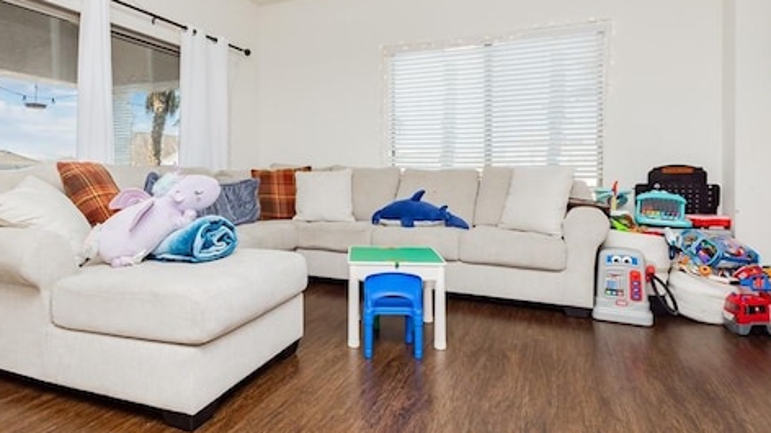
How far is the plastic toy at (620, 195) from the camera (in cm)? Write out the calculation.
Endpoints: (593, 192), (631, 192)
Real size ≈ 28.8 cm
Size in pixels = 631 - 593 = 38 px
Focal length ≈ 480 px
Depth = focal length * real size / size in pixels = 480 * 28.8 / 38 = 363.8 cm
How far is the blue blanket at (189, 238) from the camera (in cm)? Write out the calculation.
Endpoints: (149, 255), (237, 235)
Real size ≈ 37.9 cm
Size in pixels = sqrt((237 - 149)^2 + (255 - 235)^2) = 90 px
Depth = focal length * real size / size in pixels = 480 * 37.9 / 90 = 202.1 cm
